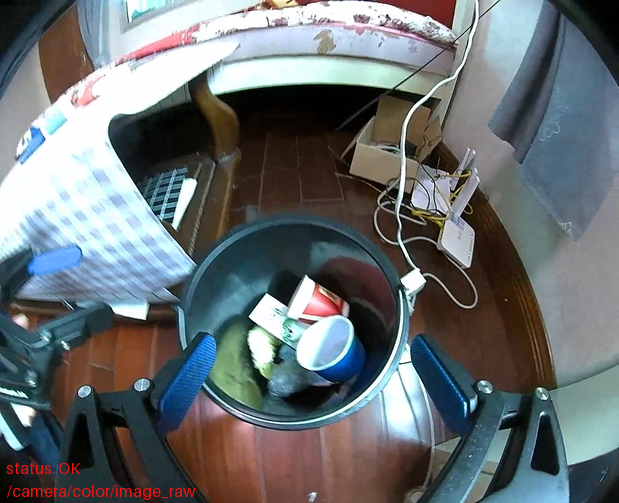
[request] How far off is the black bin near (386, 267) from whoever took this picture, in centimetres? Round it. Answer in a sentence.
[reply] The black bin near (386, 267) lies at roughly 25 cm from the camera.
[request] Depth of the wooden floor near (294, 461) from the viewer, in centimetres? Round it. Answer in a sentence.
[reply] Measured from the camera, the wooden floor near (294, 461) is 33 cm away.
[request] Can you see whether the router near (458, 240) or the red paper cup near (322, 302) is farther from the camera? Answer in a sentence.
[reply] Measured from the camera, the farther of the router near (458, 240) and the red paper cup near (322, 302) is the router.
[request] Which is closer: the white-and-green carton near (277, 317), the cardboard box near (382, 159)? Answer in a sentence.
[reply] Checking the white-and-green carton near (277, 317) against the cardboard box near (382, 159), the one with less depth is the white-and-green carton.
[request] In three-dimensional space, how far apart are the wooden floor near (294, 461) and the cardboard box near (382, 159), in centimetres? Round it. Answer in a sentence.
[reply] Taking depth into account, the wooden floor near (294, 461) and the cardboard box near (382, 159) are 76 cm apart.
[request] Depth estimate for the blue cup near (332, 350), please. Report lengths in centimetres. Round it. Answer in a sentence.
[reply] The blue cup near (332, 350) sits 30 cm from the camera.
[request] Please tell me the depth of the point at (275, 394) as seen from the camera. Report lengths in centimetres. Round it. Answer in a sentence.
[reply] Measured from the camera, the point at (275, 394) is 33 cm away.
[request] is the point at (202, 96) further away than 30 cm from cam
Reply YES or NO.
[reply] YES.
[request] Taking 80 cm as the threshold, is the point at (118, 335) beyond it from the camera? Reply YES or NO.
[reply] NO.
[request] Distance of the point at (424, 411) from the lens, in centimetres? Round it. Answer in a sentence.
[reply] In this image, the depth of the point at (424, 411) is roughly 37 cm.
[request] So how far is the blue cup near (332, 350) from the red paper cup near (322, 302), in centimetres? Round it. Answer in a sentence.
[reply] The direct distance between the blue cup near (332, 350) and the red paper cup near (322, 302) works out to 8 cm.
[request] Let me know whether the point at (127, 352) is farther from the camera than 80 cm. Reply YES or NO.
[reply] NO.
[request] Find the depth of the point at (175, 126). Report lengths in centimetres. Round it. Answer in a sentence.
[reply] Looking through the camera, the point at (175, 126) is about 58 cm away.
